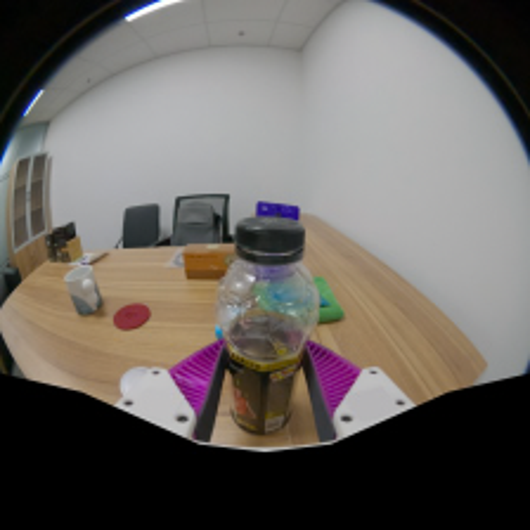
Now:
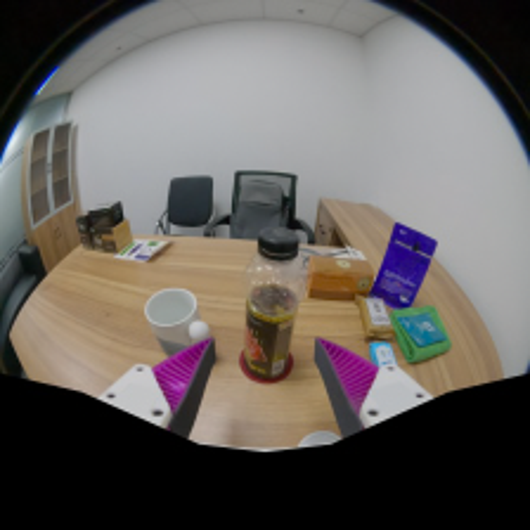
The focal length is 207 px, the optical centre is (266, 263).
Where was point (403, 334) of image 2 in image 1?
hidden
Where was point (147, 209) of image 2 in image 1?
[108, 238]
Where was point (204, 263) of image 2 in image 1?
[123, 263]
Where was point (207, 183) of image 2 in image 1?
[153, 210]
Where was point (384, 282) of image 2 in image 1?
hidden
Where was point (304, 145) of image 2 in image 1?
[239, 166]
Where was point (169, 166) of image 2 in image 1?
[124, 197]
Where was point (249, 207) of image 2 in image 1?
[186, 227]
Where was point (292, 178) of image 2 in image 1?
[225, 198]
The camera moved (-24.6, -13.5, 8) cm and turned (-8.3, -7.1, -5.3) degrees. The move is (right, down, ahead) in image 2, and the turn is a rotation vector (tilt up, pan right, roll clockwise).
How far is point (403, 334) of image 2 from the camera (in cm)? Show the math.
In image 1: hidden, so can't triangulate
Depth by eye ≈ 34.4 cm
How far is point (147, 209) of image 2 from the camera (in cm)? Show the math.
In image 1: (108, 238)
Lens distortion: too large to triangulate
Depth by eye ≈ 172.8 cm
